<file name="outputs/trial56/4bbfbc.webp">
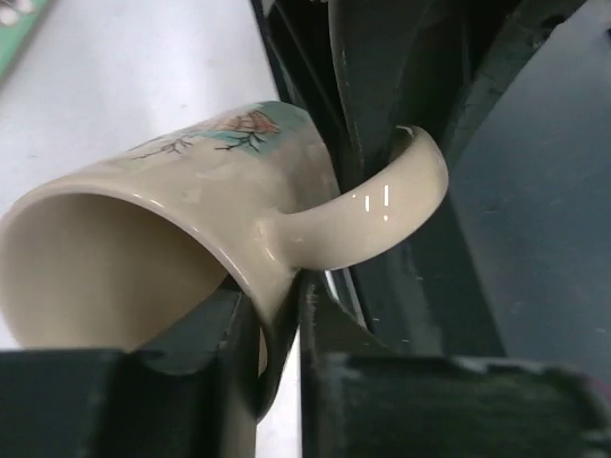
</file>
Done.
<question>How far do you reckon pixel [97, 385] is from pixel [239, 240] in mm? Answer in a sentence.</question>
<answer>The vector from pixel [97, 385] to pixel [239, 240] has a length of 77 mm.</answer>
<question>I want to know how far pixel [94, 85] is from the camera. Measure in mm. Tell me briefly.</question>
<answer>The camera is separated from pixel [94, 85] by 376 mm.</answer>
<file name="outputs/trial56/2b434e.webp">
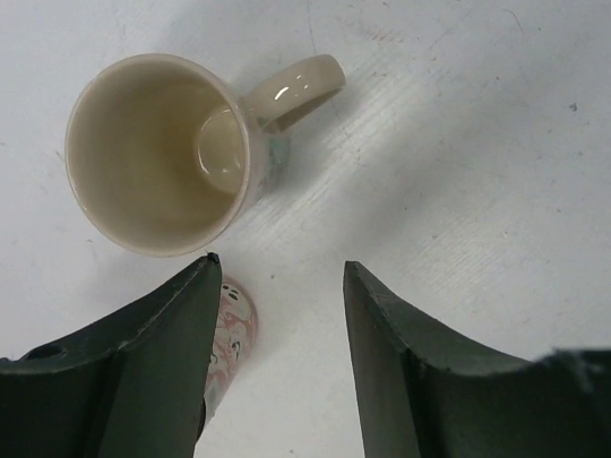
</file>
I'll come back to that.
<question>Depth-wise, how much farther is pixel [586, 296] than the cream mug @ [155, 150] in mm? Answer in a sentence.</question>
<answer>The distance from the camera to pixel [586, 296] exceeds that to the cream mug @ [155, 150] by 45 mm.</answer>
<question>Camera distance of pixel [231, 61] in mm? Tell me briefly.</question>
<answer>Pixel [231, 61] sits 320 mm from the camera.</answer>
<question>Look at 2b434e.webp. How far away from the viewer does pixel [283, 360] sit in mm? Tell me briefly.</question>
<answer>The camera's distance to pixel [283, 360] comes out to 358 mm.</answer>
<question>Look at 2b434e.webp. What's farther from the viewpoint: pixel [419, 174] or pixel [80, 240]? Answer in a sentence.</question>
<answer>Of the two, pixel [419, 174] and pixel [80, 240], the farther is pixel [80, 240].</answer>
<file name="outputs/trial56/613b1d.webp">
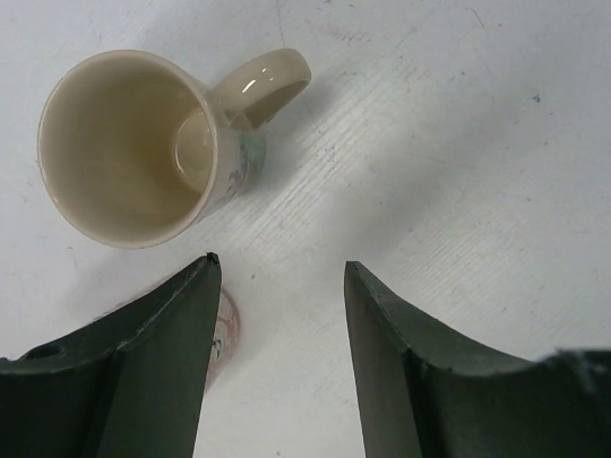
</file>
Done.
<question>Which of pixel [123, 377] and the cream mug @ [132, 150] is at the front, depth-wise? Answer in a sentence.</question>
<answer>Weighing pixel [123, 377] against the cream mug @ [132, 150] for camera distance, the nearer is pixel [123, 377].</answer>
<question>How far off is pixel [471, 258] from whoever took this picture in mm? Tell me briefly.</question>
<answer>The camera is separated from pixel [471, 258] by 325 mm.</answer>
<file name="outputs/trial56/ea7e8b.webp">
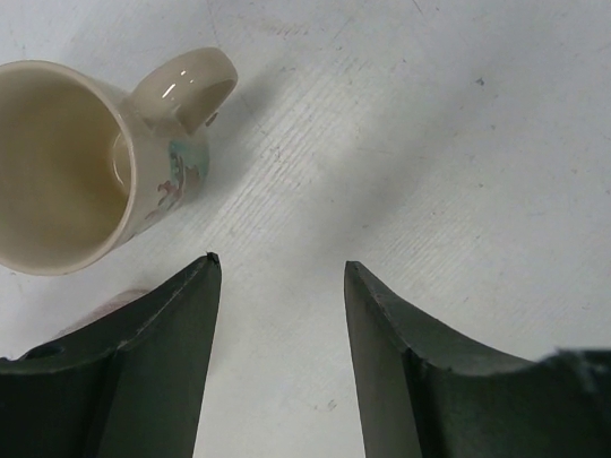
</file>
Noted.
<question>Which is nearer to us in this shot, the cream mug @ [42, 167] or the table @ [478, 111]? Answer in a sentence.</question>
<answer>Between the table @ [478, 111] and the cream mug @ [42, 167], the nearer to the camera turns out to be the cream mug.</answer>
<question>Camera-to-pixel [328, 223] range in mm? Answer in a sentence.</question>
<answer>In this image, the depth of pixel [328, 223] is roughly 319 mm.</answer>
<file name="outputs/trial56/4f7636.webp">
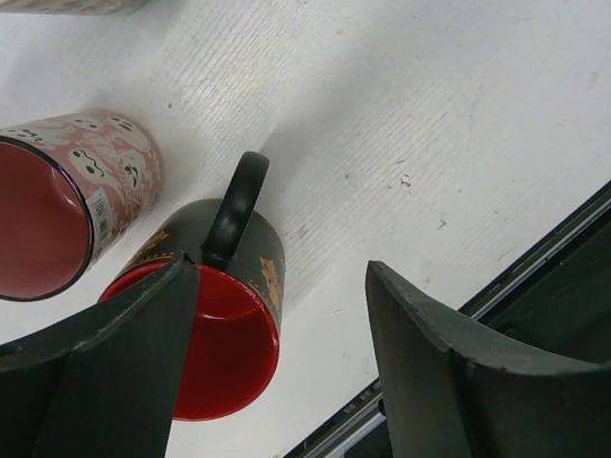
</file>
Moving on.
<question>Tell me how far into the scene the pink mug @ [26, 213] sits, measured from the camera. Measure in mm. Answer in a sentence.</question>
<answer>Along the camera's viewing axis, the pink mug @ [26, 213] is 277 mm out.</answer>
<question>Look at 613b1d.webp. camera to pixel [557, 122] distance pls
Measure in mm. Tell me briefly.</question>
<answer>Pixel [557, 122] sits 303 mm from the camera.</answer>
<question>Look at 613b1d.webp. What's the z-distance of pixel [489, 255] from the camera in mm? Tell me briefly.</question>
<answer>Pixel [489, 255] has a depth from the camera of 323 mm.</answer>
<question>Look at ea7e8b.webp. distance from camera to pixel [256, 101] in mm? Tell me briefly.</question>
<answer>The range from the camera to pixel [256, 101] is 307 mm.</answer>
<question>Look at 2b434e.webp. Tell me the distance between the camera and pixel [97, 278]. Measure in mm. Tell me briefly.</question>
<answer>Pixel [97, 278] appears at a camera distance of 370 mm.</answer>
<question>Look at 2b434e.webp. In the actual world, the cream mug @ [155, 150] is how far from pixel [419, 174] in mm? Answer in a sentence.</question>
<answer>The cream mug @ [155, 150] and pixel [419, 174] sit about 178 mm from each other.</answer>
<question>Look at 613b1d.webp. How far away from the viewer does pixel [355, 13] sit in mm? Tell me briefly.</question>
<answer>Pixel [355, 13] has a depth from the camera of 308 mm.</answer>
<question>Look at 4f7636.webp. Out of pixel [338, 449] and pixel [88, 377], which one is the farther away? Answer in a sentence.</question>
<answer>Of pixel [338, 449] and pixel [88, 377], the one with the larger depth is pixel [338, 449].</answer>
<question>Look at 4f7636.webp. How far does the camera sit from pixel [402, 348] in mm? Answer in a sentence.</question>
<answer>From where the picture was taken, pixel [402, 348] is about 100 mm away.</answer>
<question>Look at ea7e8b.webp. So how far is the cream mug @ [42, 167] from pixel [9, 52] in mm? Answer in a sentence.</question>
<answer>The estimated distance from pixel [9, 52] to the cream mug @ [42, 167] is 140 mm.</answer>
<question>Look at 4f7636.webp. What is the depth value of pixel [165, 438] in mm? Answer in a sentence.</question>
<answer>Judging by eye, pixel [165, 438] is 118 mm from the camera.</answer>
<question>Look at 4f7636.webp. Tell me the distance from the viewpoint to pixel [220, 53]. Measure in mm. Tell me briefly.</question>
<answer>Pixel [220, 53] sits 291 mm from the camera.</answer>
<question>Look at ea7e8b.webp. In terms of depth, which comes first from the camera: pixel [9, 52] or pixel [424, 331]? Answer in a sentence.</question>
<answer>Of pixel [9, 52] and pixel [424, 331], the camera is closer to pixel [424, 331].</answer>
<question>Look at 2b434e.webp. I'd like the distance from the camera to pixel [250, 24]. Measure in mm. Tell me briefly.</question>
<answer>Pixel [250, 24] has a depth from the camera of 313 mm.</answer>
